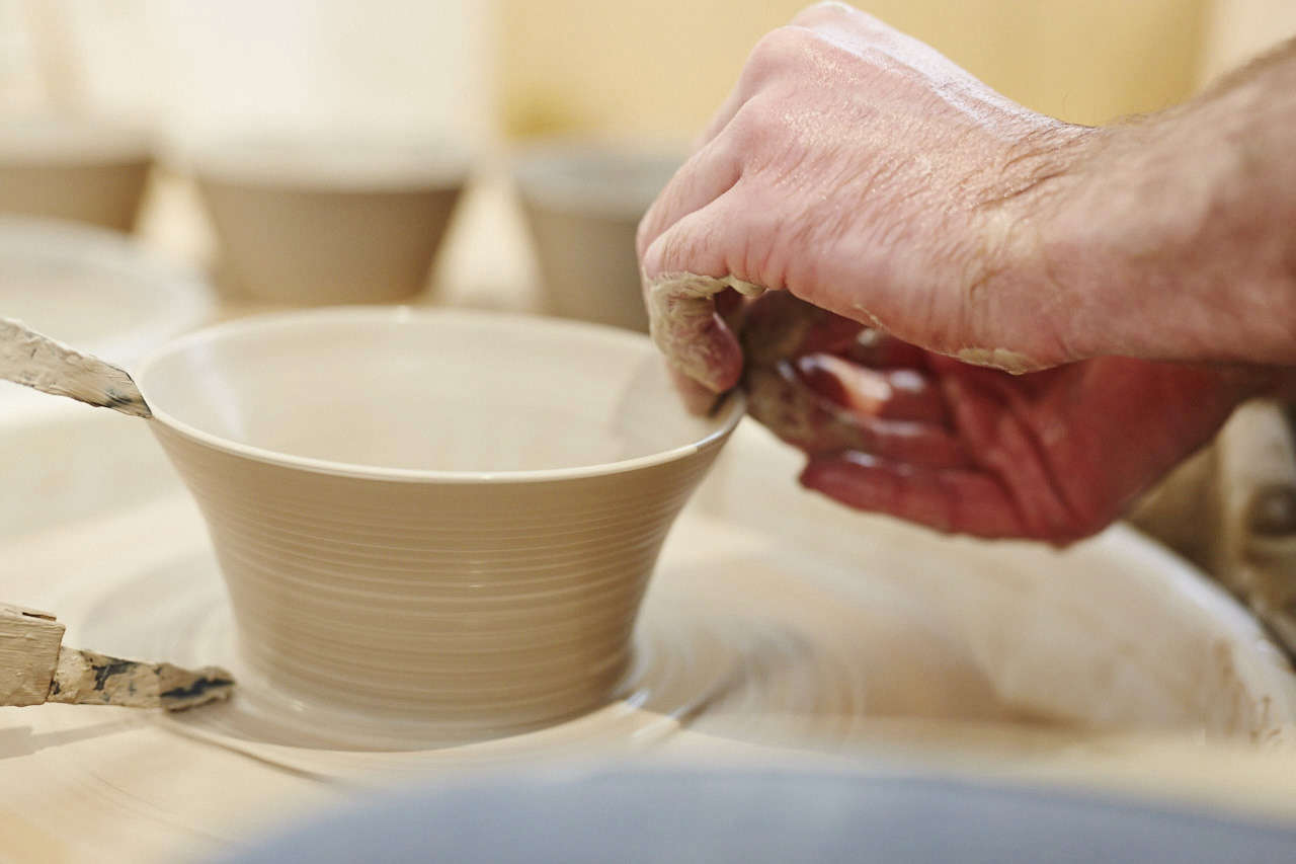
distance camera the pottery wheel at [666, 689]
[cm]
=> 49.6cm
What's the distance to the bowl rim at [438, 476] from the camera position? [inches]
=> 16.5in
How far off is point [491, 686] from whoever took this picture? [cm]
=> 46.1cm
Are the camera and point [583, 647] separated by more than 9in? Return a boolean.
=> true
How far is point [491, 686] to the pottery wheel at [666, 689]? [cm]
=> 5.7cm
